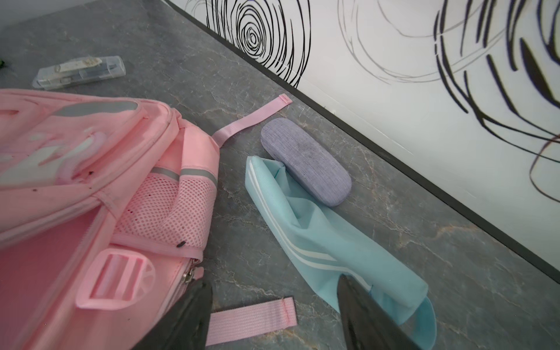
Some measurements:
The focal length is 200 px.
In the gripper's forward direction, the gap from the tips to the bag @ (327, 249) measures 7 centimetres.
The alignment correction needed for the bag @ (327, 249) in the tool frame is 5 centimetres right and 5 centimetres down.
